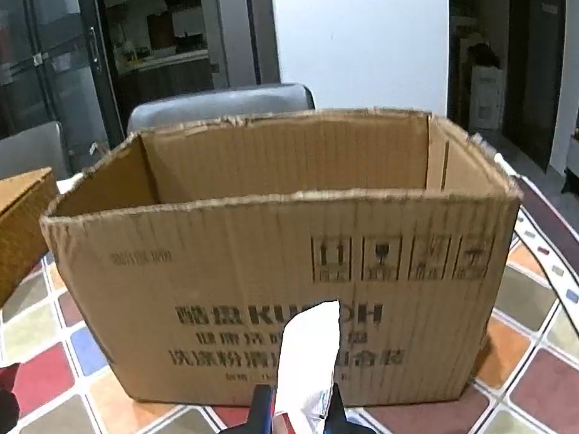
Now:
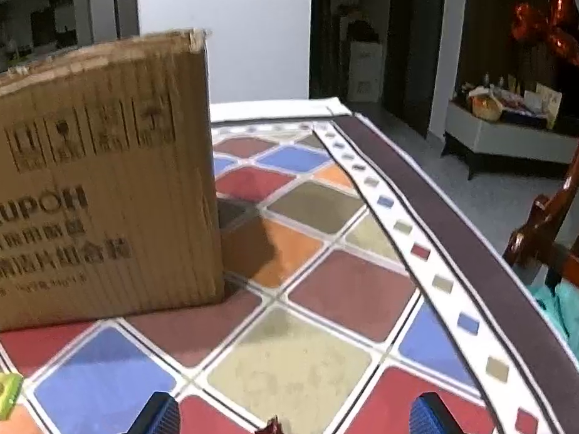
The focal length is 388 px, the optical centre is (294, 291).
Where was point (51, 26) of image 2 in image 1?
[169, 30]
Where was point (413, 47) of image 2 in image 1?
[533, 76]
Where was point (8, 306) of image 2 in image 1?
[242, 388]
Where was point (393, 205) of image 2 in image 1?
[578, 300]
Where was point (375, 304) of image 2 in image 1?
[574, 408]
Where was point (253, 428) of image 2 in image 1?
out of view
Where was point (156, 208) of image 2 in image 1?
[445, 330]
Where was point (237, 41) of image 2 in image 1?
[376, 66]
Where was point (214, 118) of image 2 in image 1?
hidden
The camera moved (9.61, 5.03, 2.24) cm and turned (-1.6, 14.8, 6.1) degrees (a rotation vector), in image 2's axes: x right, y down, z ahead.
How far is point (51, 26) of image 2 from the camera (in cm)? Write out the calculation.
Match in image 1: (169, 30)
Lens distortion: too large to triangulate
Estimated depth ≈ 241.6 cm
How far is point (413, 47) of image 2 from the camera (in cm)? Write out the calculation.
Match in image 1: (533, 76)
Lens distortion: too large to triangulate
Estimated depth ≈ 252.8 cm
